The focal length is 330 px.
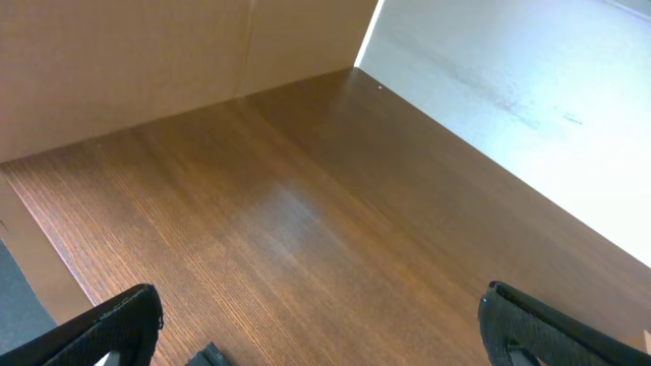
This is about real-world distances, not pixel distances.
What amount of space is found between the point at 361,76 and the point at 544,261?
608 mm

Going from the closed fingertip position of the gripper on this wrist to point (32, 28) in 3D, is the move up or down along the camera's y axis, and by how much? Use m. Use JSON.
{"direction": "up", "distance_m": 0.201}

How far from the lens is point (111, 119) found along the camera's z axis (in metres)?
0.48

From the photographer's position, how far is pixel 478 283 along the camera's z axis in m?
0.51

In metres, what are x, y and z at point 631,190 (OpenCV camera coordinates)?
(0.614, 0.014, 0.658)

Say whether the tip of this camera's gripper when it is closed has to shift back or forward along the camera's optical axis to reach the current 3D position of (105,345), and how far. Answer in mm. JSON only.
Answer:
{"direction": "back", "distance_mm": 23}

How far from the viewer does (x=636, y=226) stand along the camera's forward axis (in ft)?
2.22

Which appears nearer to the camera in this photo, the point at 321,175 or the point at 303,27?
the point at 321,175

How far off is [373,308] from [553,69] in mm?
606

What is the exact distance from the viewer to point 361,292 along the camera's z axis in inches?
17.29

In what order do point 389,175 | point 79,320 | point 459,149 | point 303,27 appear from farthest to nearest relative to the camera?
point 459,149 > point 303,27 > point 389,175 > point 79,320

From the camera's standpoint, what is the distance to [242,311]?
1.236 feet

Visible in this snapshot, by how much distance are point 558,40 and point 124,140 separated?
31.57 inches

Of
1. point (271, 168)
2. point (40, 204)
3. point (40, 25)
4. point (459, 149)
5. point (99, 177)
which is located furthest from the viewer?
point (459, 149)

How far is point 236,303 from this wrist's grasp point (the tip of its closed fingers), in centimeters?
32.1

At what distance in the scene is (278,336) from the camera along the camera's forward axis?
370 millimetres

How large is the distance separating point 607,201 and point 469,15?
1.624ft

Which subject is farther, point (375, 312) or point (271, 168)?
point (271, 168)

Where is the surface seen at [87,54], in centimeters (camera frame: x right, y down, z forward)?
(-29.8, -16.2, 40.8)

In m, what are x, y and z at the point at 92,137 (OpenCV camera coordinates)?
(-0.344, -0.068, 0.481)

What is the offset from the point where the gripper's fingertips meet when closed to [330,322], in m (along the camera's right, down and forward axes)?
(0.005, 0.134, 0.303)

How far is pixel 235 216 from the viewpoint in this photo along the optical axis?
1.518 ft

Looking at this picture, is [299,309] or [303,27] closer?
[299,309]

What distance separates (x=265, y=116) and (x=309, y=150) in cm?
11.8

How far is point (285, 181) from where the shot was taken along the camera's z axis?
0.54 meters

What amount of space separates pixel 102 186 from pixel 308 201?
0.28m

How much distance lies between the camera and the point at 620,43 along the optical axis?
587 millimetres
